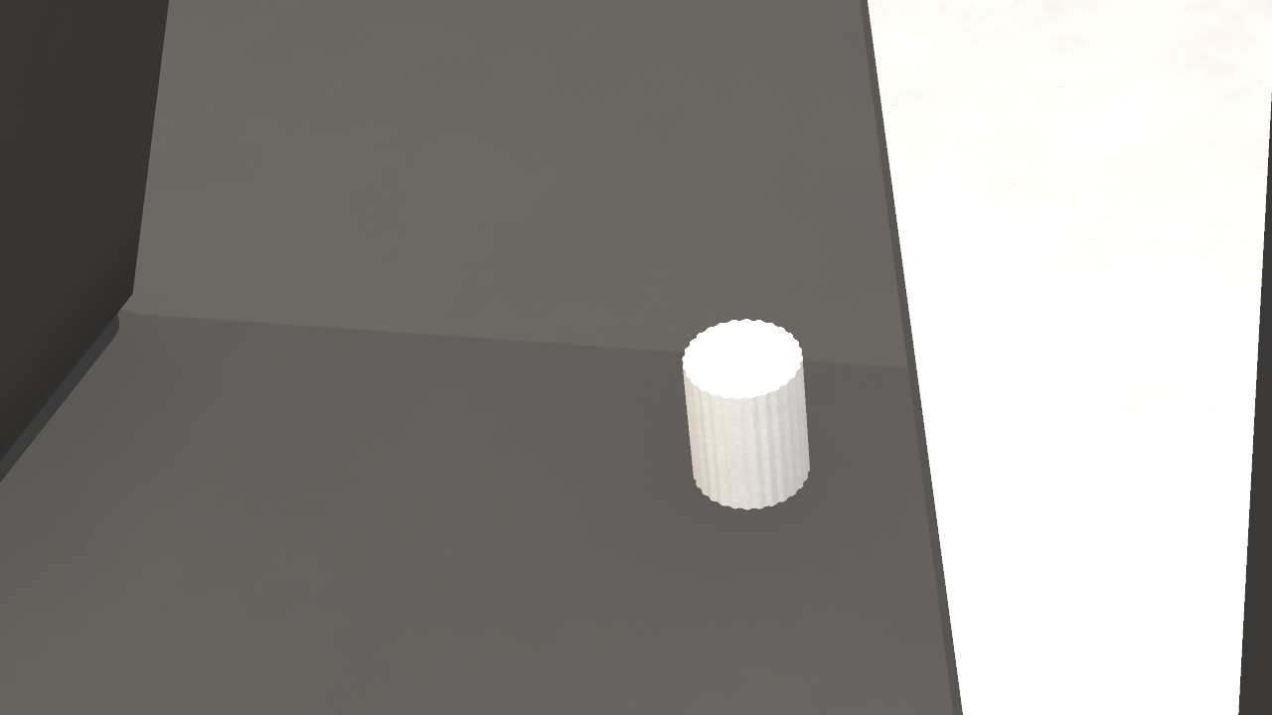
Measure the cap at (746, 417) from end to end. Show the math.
Physical size ≈ 3.8 cm
Edge pixels: (739, 320), (753, 508)
Size in pixels = sqrt((753 - 739)^2 + (508 - 320)^2) = 189 px
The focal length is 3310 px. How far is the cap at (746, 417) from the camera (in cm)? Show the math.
Depth = focal length * physical size / size in pixels = 3310 * 3.8 / 189 = 66.6 cm
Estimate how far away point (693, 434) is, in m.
0.67
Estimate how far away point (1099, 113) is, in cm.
219.9
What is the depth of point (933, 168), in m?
2.17
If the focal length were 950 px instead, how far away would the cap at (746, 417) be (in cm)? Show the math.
Depth = focal length * physical size / size in pixels = 950 * 3.8 / 189 = 19.1 cm
